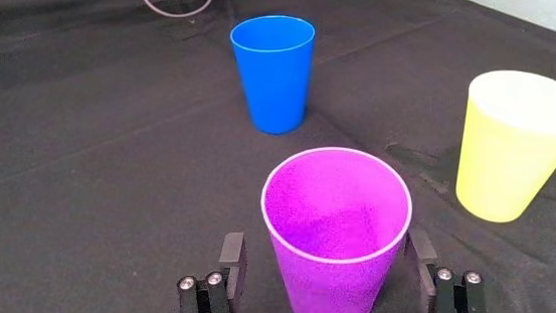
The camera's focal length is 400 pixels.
[request] Need to know how long the lime yellow-green tapered plastic cup is before moving on.
[reply] 9.3 cm
[request] In the real world, how wide is the lime yellow-green tapered plastic cup?
[reply] 5.8 cm
[request] What is the distance between the camera and the lime yellow-green tapered plastic cup?
[reply] 21.0 cm
